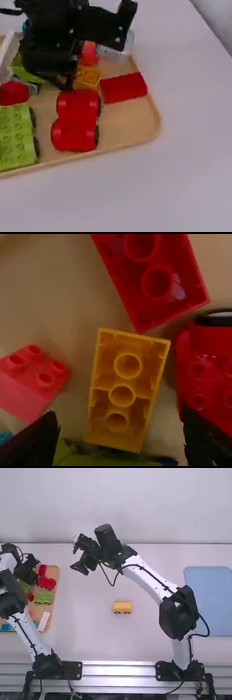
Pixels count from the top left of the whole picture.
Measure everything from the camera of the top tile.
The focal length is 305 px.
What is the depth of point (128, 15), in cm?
37.3
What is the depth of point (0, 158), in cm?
38.0
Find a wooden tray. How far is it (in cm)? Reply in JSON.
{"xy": [121, 124], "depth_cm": 43.3}
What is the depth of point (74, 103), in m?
0.422
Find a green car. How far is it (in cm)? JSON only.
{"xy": [13, 138], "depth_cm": 39.9}
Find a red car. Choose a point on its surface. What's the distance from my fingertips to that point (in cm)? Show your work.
Where the fingertips would meet: pixel (105, 214), depth: about 9.5 cm
Red car: pixel (76, 131), depth: about 39.6 cm
Forward = object depth - fingertip depth = 39.6 - 9.5 = 30.1 cm
Right of the fingertips: about -3.5 cm
Down from the fingertips: about 0.2 cm
Total distance = sqrt(forward^2 + right^2 + down^2) = sqrt(30.1^2 + (-3.5)^2 + 0.2^2) = 30.3 cm
